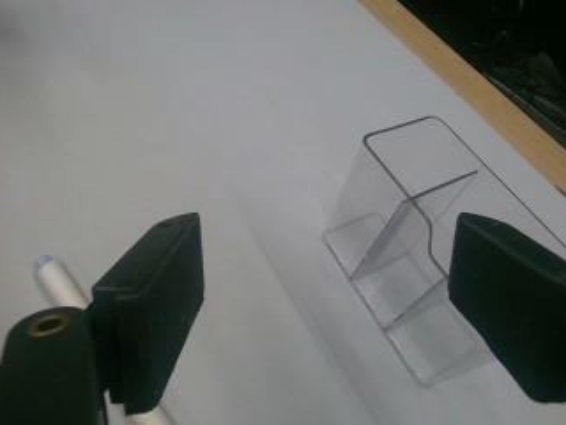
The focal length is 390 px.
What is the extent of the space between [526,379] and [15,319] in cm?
25.1

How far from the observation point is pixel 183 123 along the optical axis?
1.106 ft

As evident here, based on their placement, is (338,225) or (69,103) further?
(69,103)

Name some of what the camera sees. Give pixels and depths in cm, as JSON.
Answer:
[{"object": "holder", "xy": [407, 266], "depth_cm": 21.5}, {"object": "tube", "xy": [57, 284], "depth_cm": 23.0}]

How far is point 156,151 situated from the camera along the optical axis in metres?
0.31

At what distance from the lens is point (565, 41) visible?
1.62 metres

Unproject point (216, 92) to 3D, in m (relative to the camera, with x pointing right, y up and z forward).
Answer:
(-0.063, 0.114, 0.368)

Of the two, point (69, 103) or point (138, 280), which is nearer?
point (138, 280)

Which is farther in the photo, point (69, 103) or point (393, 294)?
point (69, 103)

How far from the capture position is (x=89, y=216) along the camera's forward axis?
0.27m

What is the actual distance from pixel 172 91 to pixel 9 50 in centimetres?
15.0

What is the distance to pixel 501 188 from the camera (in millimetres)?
218

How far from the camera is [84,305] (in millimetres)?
227

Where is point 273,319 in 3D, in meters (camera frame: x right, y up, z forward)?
(-0.006, -0.070, 0.250)

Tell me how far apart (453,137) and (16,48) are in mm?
383

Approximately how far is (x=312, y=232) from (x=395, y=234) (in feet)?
0.30

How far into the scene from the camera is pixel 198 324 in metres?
0.24

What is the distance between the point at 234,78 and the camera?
0.39 m
